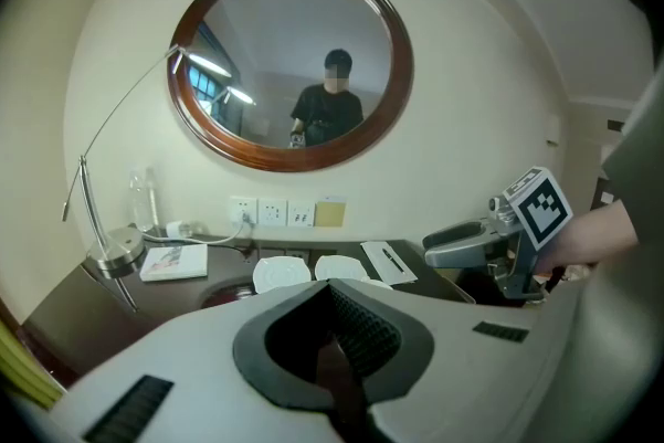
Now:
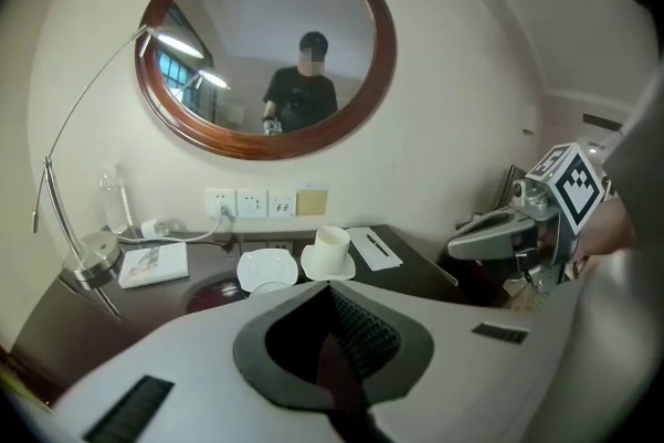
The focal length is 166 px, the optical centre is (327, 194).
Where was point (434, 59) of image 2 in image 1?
[452, 73]
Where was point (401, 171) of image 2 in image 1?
[420, 186]
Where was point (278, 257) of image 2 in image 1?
[293, 265]
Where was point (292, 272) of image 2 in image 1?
[304, 279]
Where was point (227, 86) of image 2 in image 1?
[253, 102]
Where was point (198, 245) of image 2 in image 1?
[219, 248]
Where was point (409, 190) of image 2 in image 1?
[427, 205]
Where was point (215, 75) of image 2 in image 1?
[242, 91]
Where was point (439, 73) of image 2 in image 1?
[457, 87]
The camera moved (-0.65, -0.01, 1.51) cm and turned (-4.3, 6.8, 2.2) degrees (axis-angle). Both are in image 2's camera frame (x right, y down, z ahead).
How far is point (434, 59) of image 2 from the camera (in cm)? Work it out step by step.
Same point in image 1: (452, 73)
Lens distortion: too large to triangulate
Depth: about 51.0 cm
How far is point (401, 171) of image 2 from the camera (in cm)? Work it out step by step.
Same point in image 1: (420, 186)
Lens distortion: too large to triangulate
Depth: about 64.7 cm
